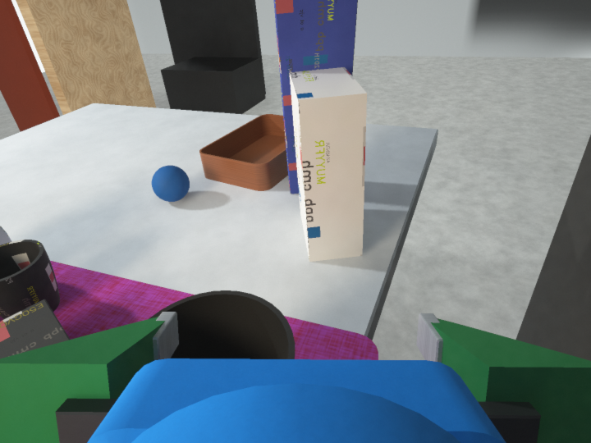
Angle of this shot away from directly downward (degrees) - 56°
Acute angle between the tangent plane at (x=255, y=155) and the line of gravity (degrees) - 90°
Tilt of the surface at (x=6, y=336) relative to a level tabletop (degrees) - 0°
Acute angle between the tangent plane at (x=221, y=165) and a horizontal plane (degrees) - 90°
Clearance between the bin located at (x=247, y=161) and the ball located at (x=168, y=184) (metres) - 0.04 metres
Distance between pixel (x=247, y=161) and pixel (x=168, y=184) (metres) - 0.13 metres
